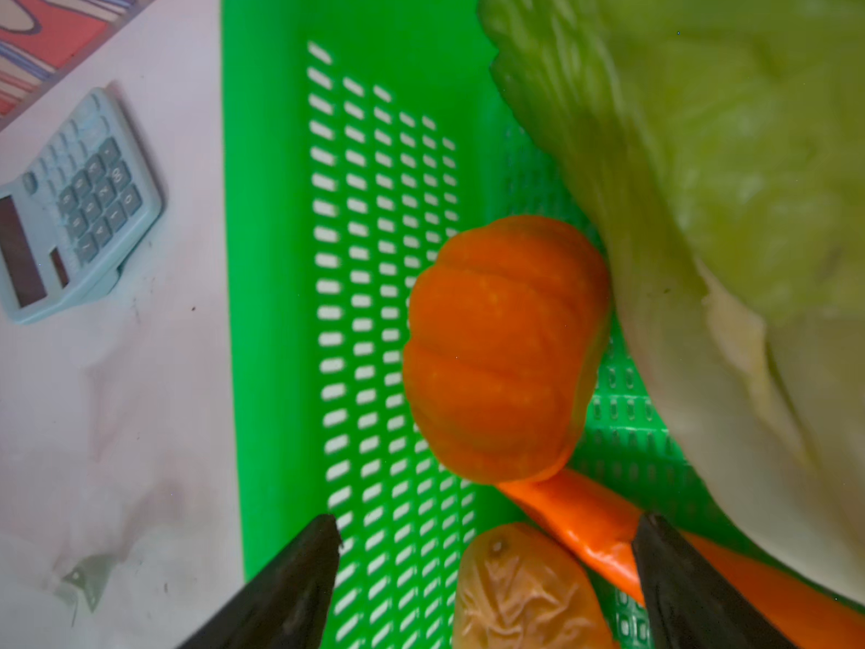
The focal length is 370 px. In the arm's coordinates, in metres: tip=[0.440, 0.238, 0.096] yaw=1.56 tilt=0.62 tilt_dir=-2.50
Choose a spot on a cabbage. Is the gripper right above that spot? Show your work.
Cabbage: pixel (790, 147)
Where the gripper would land: (550, 444)
Gap right in the image ≈ 0.055 m
Gap up in the image ≈ 0.070 m
Image right, in the arm's axes = (cos(yaw), sin(yaw)) = (cos(1.56), sin(1.56)) = (0.011, 1.000)
Image up, in the arm's axes = (-sin(yaw), cos(yaw)) = (-1.000, 0.011)
Move = gap right × image right + gap up × image up = 0.055 × (0.011, 1.000) + 0.070 × (-1.000, 0.011) = (-0.069, 0.056) m
New position = tip + move = (0.440, 0.238) + (-0.069, 0.056) = (0.371, 0.294) m
Distance to move = √((-0.069)² + 0.056²) = 0.089 m
Lined up (within 0.02 m)? 0.089 ≥ 0.02, so no
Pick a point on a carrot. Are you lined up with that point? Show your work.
Carrot: pixel (593, 522)
Where the gripper would land: (550, 444)
Gap right in the image ≈ 0.021 m
Gap up in the image ≈ -0.017 m
Image right, in the arm's axes = (cos(yaw), sin(yaw)) = (cos(1.56), sin(1.56)) = (0.011, 1.000)
Image up, in the arm's axes = (-sin(yaw), cos(yaw)) = (-1.000, 0.011)
Move = gap right × image right + gap up × image up = 0.021 × (0.011, 1.000) + (-0.017) × (-1.000, 0.011) = (0.017, 0.021) m
New position = tip + move = (0.440, 0.238) + (0.017, 0.021) = (0.457, 0.259) m
Distance to move = √(0.017² + 0.021²) = 0.027 m
Lined up (within 0.02 m)? 0.027 ≥ 0.02, so no
